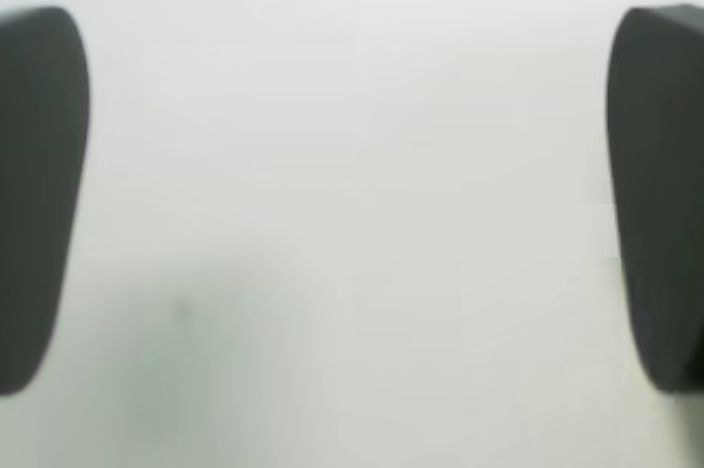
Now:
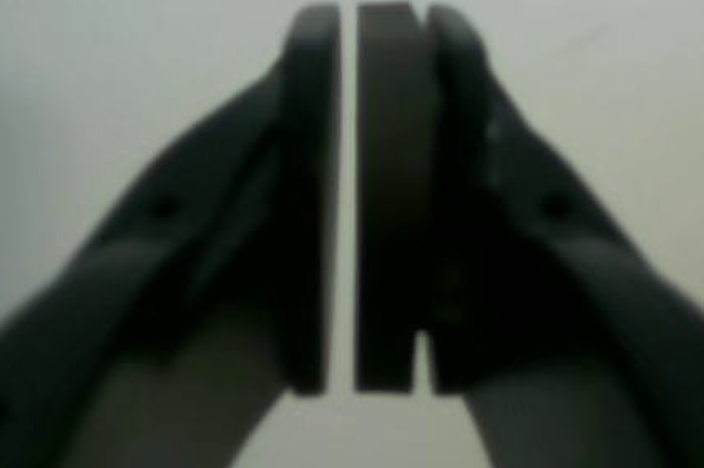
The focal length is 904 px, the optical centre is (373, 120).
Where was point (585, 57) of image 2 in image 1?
[157, 340]
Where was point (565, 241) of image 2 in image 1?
on the gripper
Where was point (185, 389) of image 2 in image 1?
on the gripper
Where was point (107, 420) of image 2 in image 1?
on the gripper
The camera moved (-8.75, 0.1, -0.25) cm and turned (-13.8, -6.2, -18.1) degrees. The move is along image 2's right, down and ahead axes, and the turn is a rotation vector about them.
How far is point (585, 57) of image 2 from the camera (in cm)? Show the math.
Match in image 1: (157, 340)
Lens distortion: small
Without the rotation = (157, 340) rotated by (13.8, 6.2, 18.1) degrees = (239, 60)
Parallax in x = 239 − 585 = -346 px
Pixels from centre = 239 − 373 = -134 px
Depth = (focal length × move right − pixels from centre × move ahead) ÷ parallax = (904 × (-8.75) − (-134) × (-0.25)) ÷ (-346) = (-7910 − 33.5) ÷ (-346) = -7943.5 ÷ (-346) = 23.0 cm
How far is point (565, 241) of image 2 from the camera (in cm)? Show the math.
Match in image 1: it moves with the camera, so can't triangulate
Estimated depth ≈ 8.0 cm
